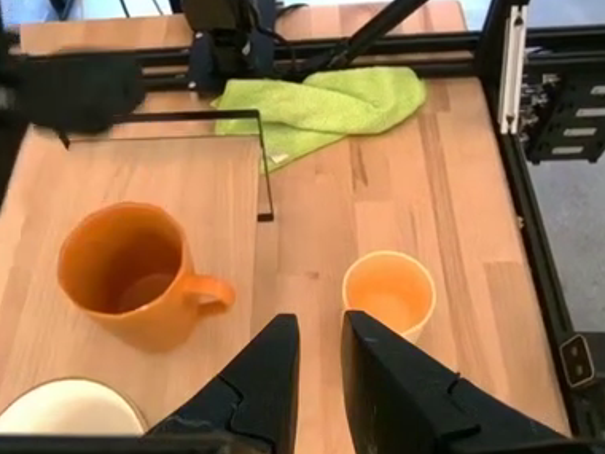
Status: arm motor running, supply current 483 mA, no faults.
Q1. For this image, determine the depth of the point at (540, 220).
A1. It's roughly 633 millimeters from the lens.

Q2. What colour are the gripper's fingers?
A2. Black

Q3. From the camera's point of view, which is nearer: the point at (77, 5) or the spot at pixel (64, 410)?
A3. The spot at pixel (64, 410), by the look of it.

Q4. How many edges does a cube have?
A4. A cube has 12 edges.

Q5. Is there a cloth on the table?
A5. Yes, there is a cloth lying near the back of the table.

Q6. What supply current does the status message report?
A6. The reported supply current is 483 mA.

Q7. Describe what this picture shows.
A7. A black gripper reaches over a wooden table holding an orange mug, a small orange cup, a pale round object and a green cloth.

